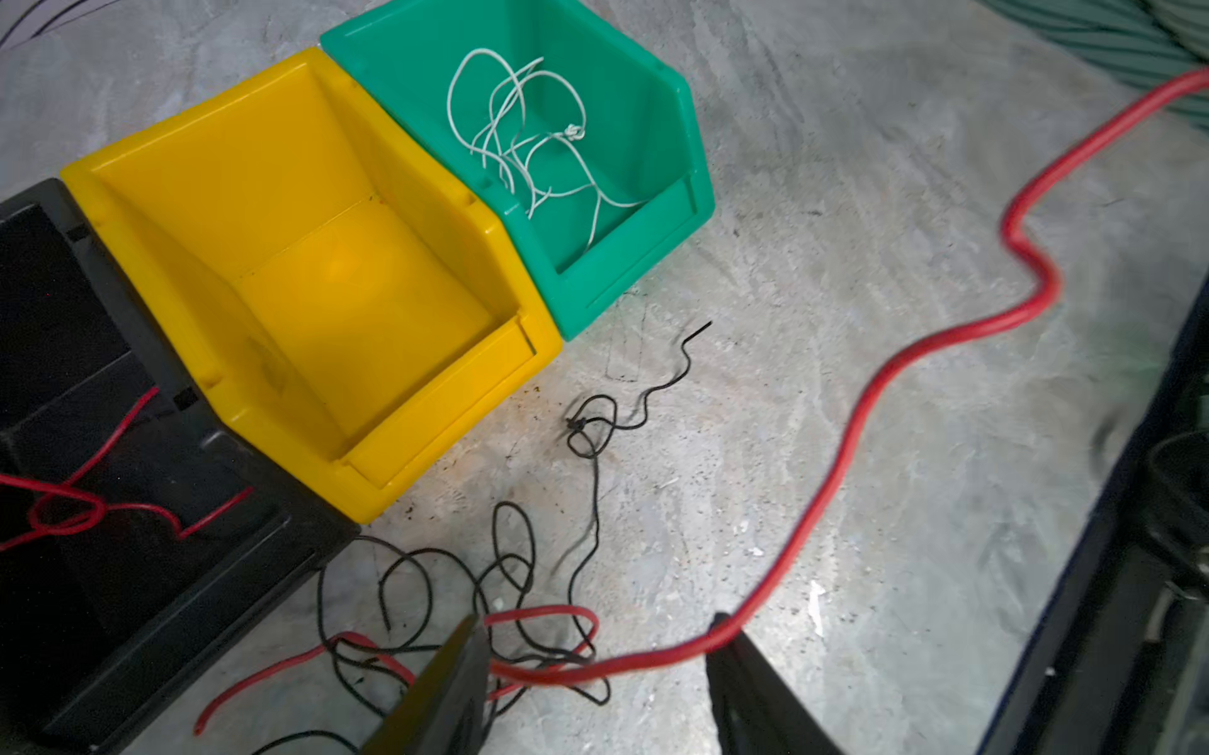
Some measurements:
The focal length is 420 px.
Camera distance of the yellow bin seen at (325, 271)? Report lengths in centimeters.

25.2 cm

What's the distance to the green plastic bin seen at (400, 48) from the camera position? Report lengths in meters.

0.229 m

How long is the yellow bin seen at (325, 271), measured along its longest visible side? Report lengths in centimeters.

18.4 cm

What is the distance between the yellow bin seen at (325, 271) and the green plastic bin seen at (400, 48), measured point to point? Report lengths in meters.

0.122 m

